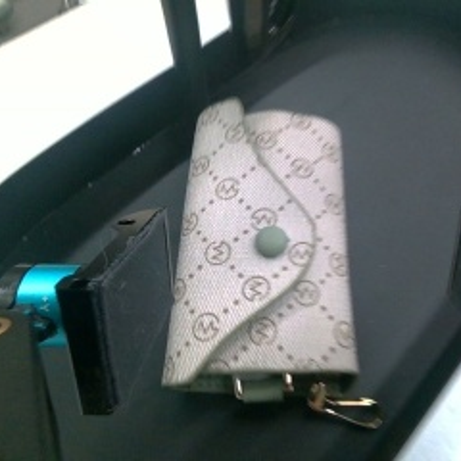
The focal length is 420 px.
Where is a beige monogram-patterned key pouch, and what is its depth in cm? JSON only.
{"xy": [262, 329], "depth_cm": 12.6}
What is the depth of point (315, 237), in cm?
14.2
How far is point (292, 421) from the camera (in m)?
0.139
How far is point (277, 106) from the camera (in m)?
0.202
